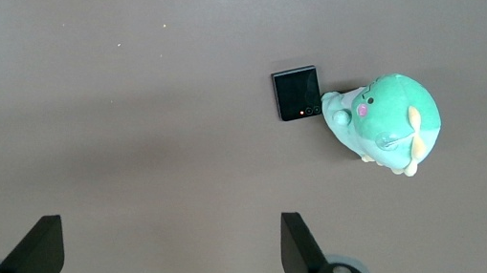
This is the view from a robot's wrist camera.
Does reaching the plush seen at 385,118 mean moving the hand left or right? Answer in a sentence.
To line up with the plush seen at 385,118, the gripper must shift right.

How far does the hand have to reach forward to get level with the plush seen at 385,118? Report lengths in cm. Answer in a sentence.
Projected onto the approach axis, the distance from the fingertips to the plush seen at 385,118 comes to 29.1 cm.

